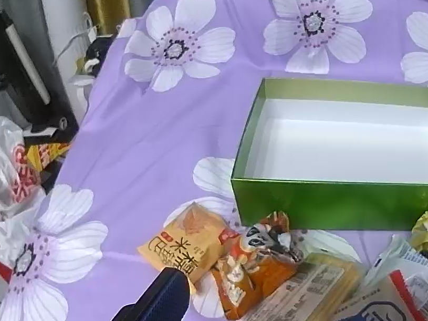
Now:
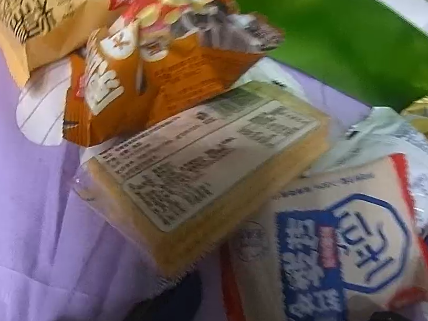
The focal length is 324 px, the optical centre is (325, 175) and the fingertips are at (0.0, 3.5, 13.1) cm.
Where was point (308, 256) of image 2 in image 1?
out of view
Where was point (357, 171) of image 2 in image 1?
[371, 289]
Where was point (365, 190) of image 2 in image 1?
[376, 299]
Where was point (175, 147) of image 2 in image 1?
[280, 307]
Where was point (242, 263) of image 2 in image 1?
out of view
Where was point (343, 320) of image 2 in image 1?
out of view
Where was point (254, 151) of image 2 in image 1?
[315, 298]
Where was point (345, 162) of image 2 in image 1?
[370, 283]
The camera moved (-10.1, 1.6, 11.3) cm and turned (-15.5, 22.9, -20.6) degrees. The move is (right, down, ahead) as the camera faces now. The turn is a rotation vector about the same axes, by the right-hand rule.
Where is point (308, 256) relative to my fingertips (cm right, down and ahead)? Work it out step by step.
Match in image 1: out of view, so can't triangulate
Estimated depth ≈ 12.2 cm
Right of the camera = (x - centre x) · depth / focal length = (308 - 325) · 12.2 / 324 = -0.6 cm
Down from the camera = (y - centre y) · depth / focal length = (256 - 175) · 12.2 / 324 = 3.0 cm
From the fingertips = (right, down, depth) - fingertips = (-0.6, 3.0, 12.2) - (0.0, 3.5, 13.1) = (-0.6, -0.5, -0.9) cm
Between the fingers? yes
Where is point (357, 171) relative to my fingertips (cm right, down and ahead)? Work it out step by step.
Match in image 1: (371, 289)
Lens distortion: small
Without the rotation = (371, 289) rotated by (15.5, -22.9, 20.6) degrees = (215, 186)
Parallax in x = 215 - 357 = -142 px
Pixels from centre = 215 - 325 = -110 px
Depth = (focal length · move right - pixels from centre · move ahead) / parallax = (324 · (-10.1) - (-110) · 11.3) / (-142) = (-3272.4 - (-1243)) / (-142) = -2029.4 / (-142) = 14.3 cm
Right of the camera = (x - centre x) · depth / focal length = (357 - 325) · 14.3 / 324 = 1.4 cm
Down from the camera = (y - centre y) · depth / focal length = (171 - 175) · 14.3 / 324 = -0.2 cm
From the fingertips = (right, down, depth) - fingertips = (1.4, -0.2, 14.3) - (0.0, 3.5, 13.1) = (1.4, -3.7, 1.2) cm
Between the fingers? no
